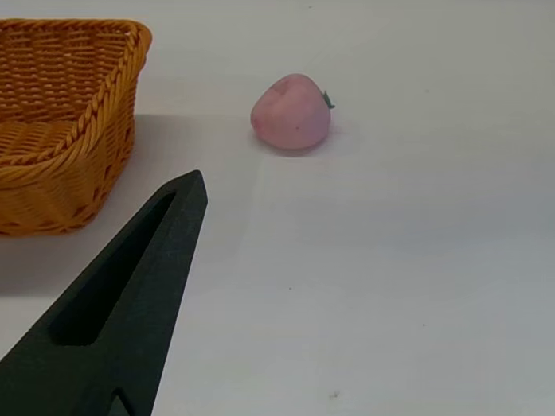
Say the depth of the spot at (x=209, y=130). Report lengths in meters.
0.453 meters, roughly.
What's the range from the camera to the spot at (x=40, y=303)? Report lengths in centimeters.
Depth: 33.2 centimeters.
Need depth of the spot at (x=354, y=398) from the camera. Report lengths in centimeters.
It's 25.9 centimeters away.
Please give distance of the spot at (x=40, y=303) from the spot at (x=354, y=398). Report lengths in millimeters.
Roughly 198 millimeters.
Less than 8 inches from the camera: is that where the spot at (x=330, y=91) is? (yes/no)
no
